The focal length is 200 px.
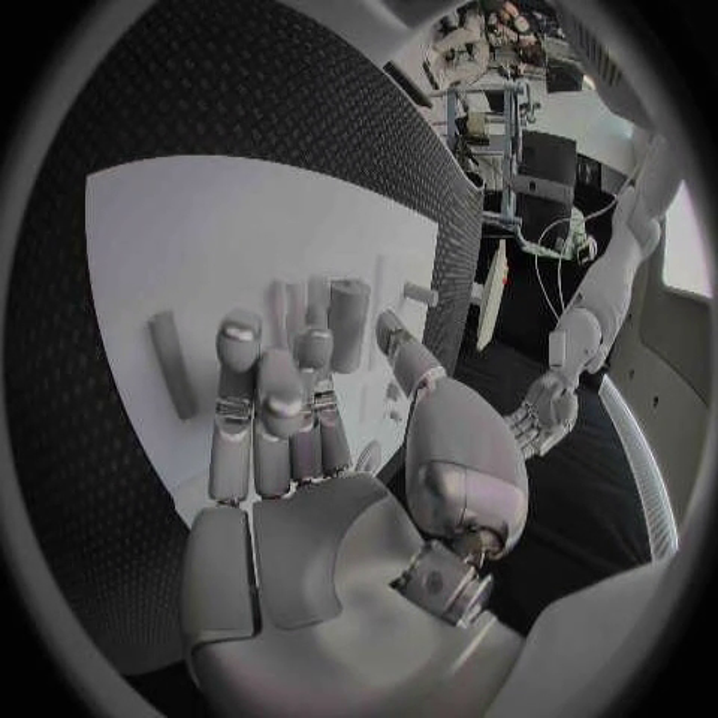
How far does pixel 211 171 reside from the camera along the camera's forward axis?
0.077m

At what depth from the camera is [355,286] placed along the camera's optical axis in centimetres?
15.5

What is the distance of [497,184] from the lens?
1245 mm

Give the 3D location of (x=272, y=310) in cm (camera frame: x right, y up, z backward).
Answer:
(-5.8, 2.7, -13.4)

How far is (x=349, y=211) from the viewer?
0.155 metres

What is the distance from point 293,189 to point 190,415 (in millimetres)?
137

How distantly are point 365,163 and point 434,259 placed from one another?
201 mm

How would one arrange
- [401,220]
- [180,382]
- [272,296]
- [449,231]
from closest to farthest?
[180,382]
[272,296]
[401,220]
[449,231]

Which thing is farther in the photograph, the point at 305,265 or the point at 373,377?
the point at 373,377

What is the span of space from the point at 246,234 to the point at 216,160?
42mm

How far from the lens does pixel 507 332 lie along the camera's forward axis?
2.371m

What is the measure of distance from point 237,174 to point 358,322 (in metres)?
0.120

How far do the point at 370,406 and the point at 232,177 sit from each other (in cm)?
25.1

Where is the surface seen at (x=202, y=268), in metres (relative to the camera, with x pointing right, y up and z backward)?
(-0.088, 0.041, -0.091)

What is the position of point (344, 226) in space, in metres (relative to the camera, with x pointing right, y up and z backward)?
(-0.008, 0.090, -0.157)

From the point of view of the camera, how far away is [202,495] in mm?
122

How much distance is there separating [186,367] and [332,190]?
14.8cm

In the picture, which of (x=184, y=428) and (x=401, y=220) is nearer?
(x=184, y=428)

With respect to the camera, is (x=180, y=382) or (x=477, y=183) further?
(x=477, y=183)

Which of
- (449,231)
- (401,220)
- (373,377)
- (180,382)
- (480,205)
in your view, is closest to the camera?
(180,382)

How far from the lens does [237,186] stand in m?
0.091

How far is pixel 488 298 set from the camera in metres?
1.075

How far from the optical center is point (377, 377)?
0.265 meters
